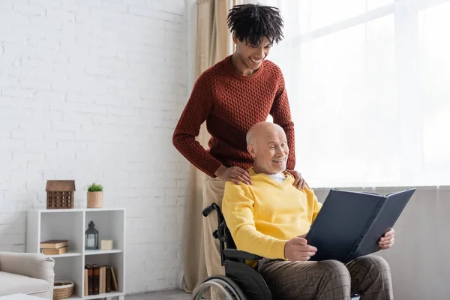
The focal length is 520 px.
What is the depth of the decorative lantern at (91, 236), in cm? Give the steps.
Endpoints: (92, 220), (91, 249)
Physical size ~ 22.3 cm
Size in pixels = sqrt((92 - 91)**2 + (249 - 220)**2) = 29 px
Distance = focal length * physical size / size in pixels = 520 * 22.3 / 29 = 399.9 cm
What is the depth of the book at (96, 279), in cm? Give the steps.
Endpoints: (96, 265), (96, 294)
Physical size ~ 21.9 cm
Size in pixels = 294 - 265 = 29 px
Distance = focal length * physical size / size in pixels = 520 * 21.9 / 29 = 392.7 cm
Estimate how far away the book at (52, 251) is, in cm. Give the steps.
Endpoints: (41, 252), (67, 249)
Physical size ~ 19.1 cm
Size in pixels = sqrt((67 - 41)**2 + (252 - 249)**2) = 26 px
Distance = focal length * physical size / size in pixels = 520 * 19.1 / 26 = 382.0 cm
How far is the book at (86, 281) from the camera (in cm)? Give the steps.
Endpoints: (85, 266), (86, 296)
Physical size ~ 21.8 cm
Size in pixels = sqrt((86 - 85)**2 + (296 - 266)**2) = 30 px
Distance = focal length * physical size / size in pixels = 520 * 21.8 / 30 = 377.9 cm
